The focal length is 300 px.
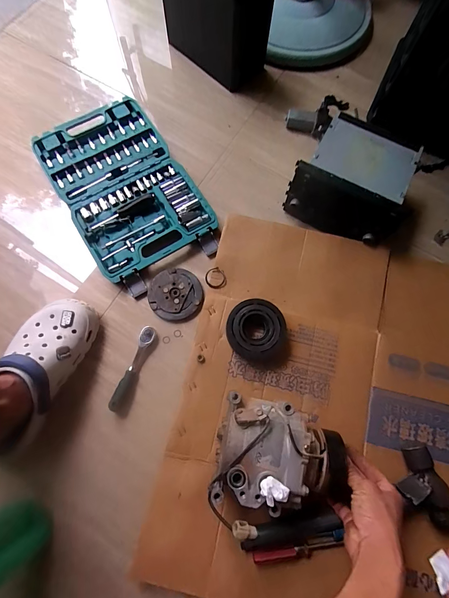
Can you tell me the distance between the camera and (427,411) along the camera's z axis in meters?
0.502

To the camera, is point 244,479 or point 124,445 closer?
point 244,479

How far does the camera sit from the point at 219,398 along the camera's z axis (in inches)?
19.80

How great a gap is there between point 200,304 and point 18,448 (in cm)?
36.9

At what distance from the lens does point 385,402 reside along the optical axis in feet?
1.670

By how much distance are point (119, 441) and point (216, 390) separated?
18.1 centimetres

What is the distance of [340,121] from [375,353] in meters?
0.434

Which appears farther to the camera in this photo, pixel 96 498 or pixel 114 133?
pixel 114 133

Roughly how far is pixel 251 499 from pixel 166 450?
172 millimetres

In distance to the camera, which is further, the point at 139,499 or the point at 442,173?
the point at 442,173

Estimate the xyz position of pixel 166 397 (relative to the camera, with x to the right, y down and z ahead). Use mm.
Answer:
(-100, 169, 509)

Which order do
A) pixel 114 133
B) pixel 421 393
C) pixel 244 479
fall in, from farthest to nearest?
pixel 114 133 > pixel 421 393 > pixel 244 479

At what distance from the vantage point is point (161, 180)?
0.602m

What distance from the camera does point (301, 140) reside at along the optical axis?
2.197ft

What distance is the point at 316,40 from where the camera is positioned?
72.1cm

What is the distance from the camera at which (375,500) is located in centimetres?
36.3

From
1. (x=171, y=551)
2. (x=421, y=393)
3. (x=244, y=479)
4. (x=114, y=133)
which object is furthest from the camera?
(x=114, y=133)

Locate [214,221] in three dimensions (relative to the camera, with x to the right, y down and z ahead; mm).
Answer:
(-19, -151, 580)

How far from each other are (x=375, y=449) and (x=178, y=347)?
37.0 centimetres

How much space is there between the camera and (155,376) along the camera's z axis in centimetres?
52.1

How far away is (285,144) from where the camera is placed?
0.674 m

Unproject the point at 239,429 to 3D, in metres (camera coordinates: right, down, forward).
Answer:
(0.020, 0.175, 0.399)

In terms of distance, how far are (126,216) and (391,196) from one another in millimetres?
481
